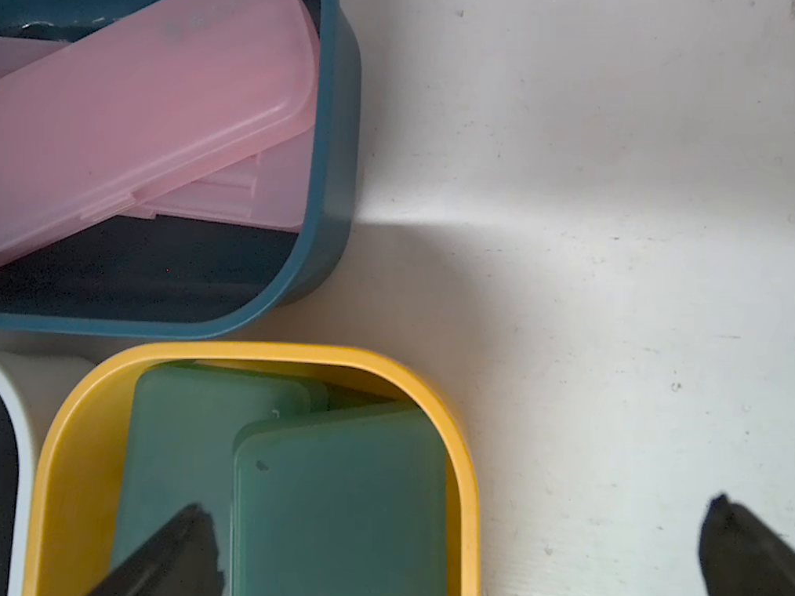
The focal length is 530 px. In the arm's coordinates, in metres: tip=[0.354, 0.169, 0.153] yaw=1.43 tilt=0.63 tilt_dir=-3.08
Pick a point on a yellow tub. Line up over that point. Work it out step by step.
Yellow tub: pixel (76, 495)
Going straight down, the gripper lands at: (507, 407)
Offset right in the picture: about -0.159 m
Offset up in the picture: about -0.027 m
Picture right, in the arm's axes = (cos(yaw), sin(yaw)) = (cos(1.43), sin(1.43)) = (0.140, 0.990)
Picture up, in the arm's axes = (-sin(yaw), cos(yaw)) = (-0.990, 0.140)
Move = offset right * picture right + offset up * picture up = -0.159 * (0.140, 0.990) + (-0.027) * (-0.990, 0.140) = (0.004, -0.161) m
Target = tip + move = (0.354, 0.169) + (0.004, -0.161) = (0.358, 0.008) m
Length of the move = sqrt(0.004^2 + (-0.161)^2) = 0.161 m
Lined up to begin with (within 0.02 m)? 0.161 >= 0.02, so no
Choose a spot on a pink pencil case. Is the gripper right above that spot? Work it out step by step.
Pink pencil case: pixel (176, 92)
Going straight down, the gripper lands at: (507, 407)
Offset right in the picture: about -0.142 m
Offset up in the picture: about 0.127 m
Picture right, in the arm's axes = (cos(yaw), sin(yaw)) = (cos(1.43), sin(1.43)) = (0.140, 0.990)
Picture up, in the arm's axes = (-sin(yaw), cos(yaw)) = (-0.990, 0.140)
Move = offset right * picture right + offset up * picture up = -0.142 * (0.140, 0.990) + 0.127 * (-0.990, 0.140) = (-0.146, -0.123) m
Target = tip + move = (0.354, 0.169) + (-0.146, -0.123) = (0.208, 0.046) m
Length of the move = sqrt((-0.146)^2 + (-0.123)^2) = 0.191 m
Lined up (within 0.02 m)? 0.191 >= 0.02, so no
